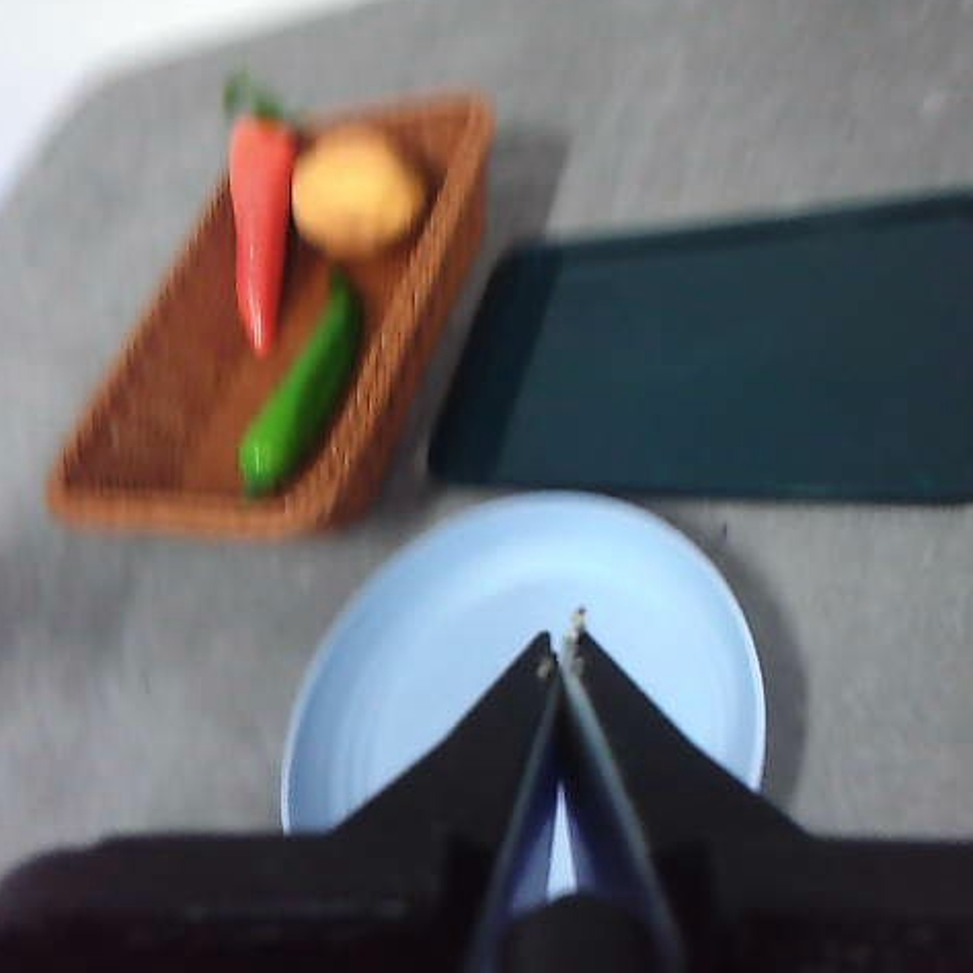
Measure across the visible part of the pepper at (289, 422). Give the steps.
True size ≈ 12.8 cm
Edges: (250, 495), (358, 297)
Size in pixels = √((358 - 250)² + (495 - 297)²) = 226 px
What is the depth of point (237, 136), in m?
0.560
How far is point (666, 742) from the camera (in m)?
0.096
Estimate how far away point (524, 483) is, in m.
0.436
